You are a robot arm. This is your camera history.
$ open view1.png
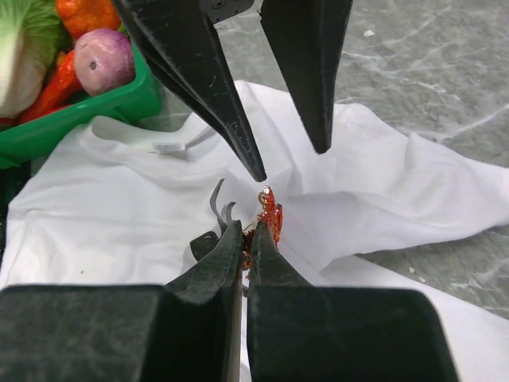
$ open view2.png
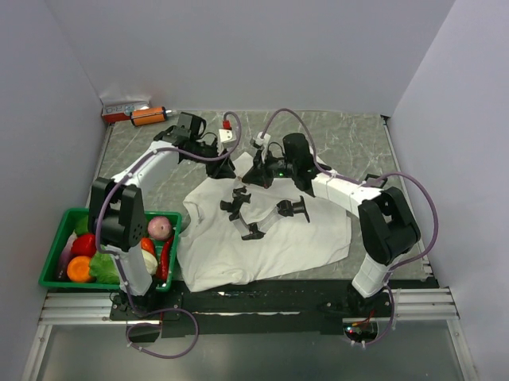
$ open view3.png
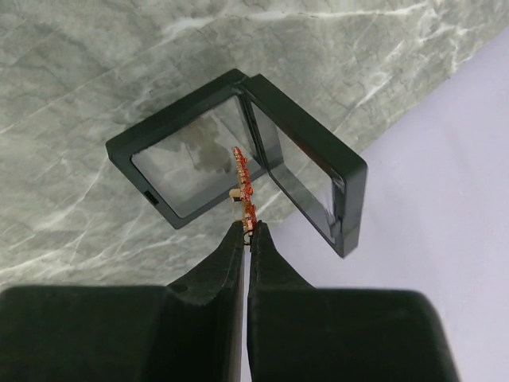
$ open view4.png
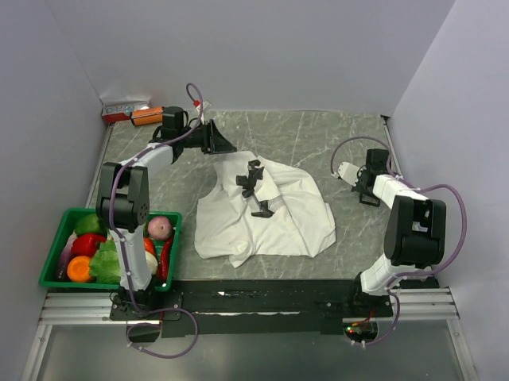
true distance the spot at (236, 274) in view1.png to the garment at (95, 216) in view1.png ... 30 centimetres
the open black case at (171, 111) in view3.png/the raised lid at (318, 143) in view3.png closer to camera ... the raised lid
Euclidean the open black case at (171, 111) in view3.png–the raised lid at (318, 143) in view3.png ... 7 centimetres
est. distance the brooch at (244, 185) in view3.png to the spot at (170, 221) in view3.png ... 6 centimetres
